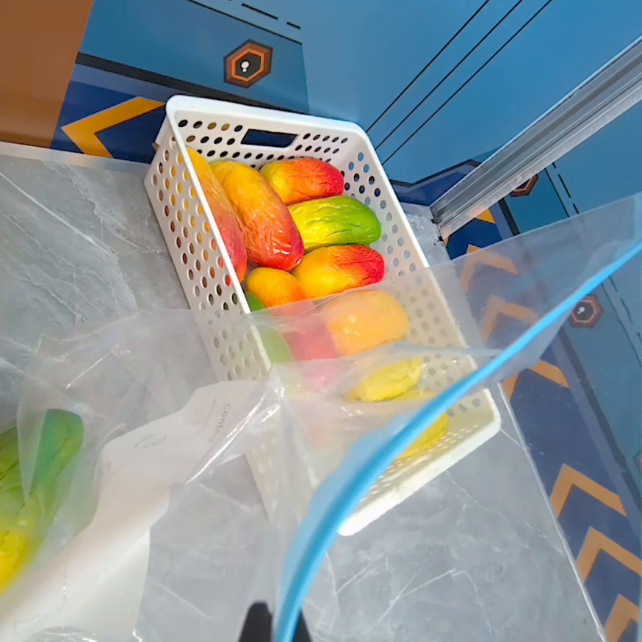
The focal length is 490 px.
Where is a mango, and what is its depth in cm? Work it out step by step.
Pixel: (260, 211)
Endpoints: (239, 163), (283, 269)
Span in pixels = √((283 - 239)² + (269 - 163)²) = 115 px
Real span ≈ 10.4 cm
Depth = focal length × real span / span in pixels = 490 × 10.4 / 115 = 44.3 cm
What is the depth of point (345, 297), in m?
0.475
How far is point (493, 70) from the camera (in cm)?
54.0
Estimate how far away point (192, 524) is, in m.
0.363
